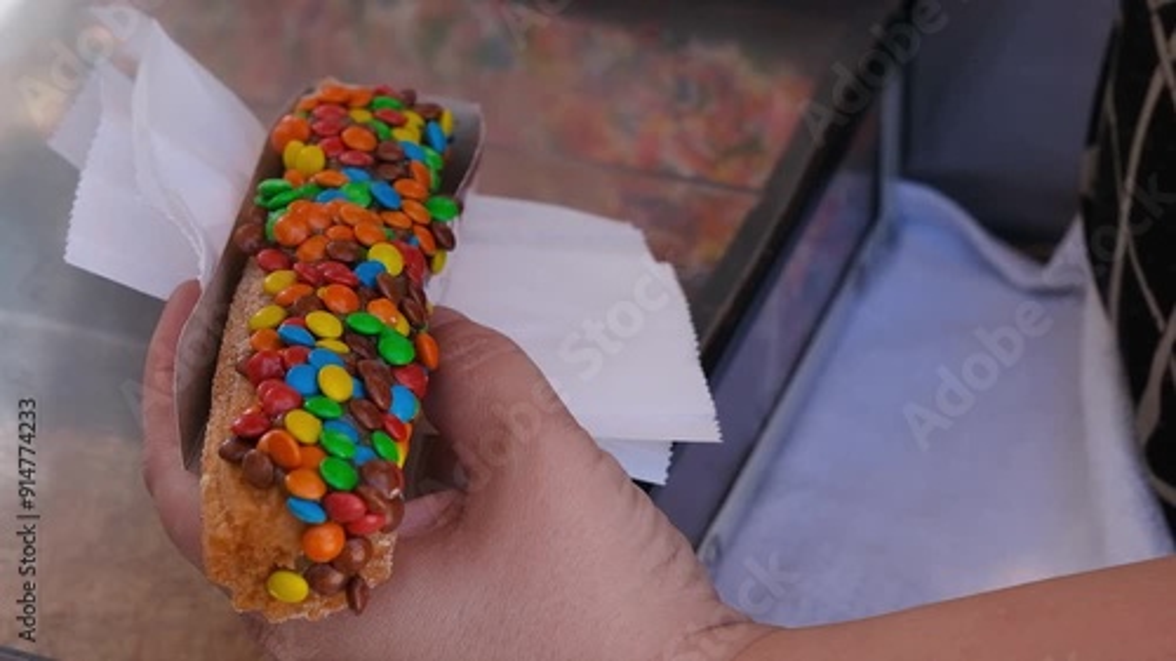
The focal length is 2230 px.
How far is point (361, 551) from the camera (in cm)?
47.6
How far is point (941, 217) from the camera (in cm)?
81.9
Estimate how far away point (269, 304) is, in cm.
51.6
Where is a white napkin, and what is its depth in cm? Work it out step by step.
Location: (492, 274)
Edges: (64, 123), (704, 382)
Apparent size = sqrt((704 - 64)^2 + (382 - 123)^2) = 690 px
Real size: about 18.0 cm
Depth = focal length * real size / apparent size = 2230 * 18.0 / 690 = 58.2 cm
